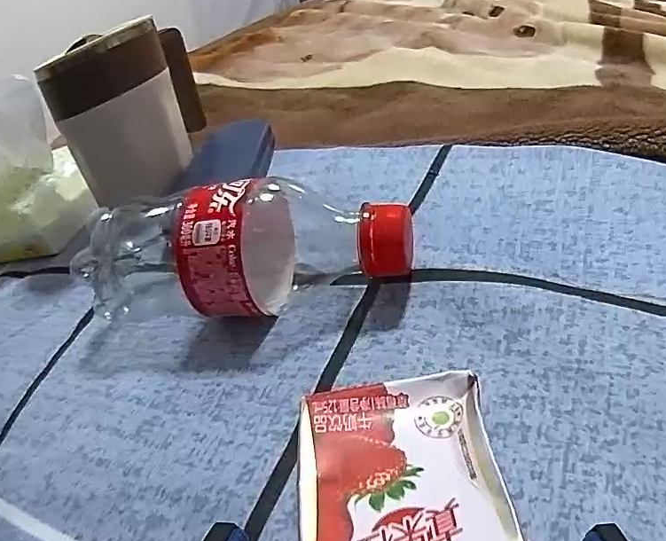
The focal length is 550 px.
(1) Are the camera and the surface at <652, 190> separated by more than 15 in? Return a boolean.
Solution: false
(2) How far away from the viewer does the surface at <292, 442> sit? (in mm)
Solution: About 183 mm.
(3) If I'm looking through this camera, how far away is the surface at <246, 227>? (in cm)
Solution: Close to 21.5 cm.
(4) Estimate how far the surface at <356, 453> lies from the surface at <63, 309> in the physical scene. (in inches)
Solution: Just about 9.7 in.
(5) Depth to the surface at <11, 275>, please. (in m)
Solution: Around 0.378 m.
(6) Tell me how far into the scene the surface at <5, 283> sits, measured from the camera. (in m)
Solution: That's 0.372 m.
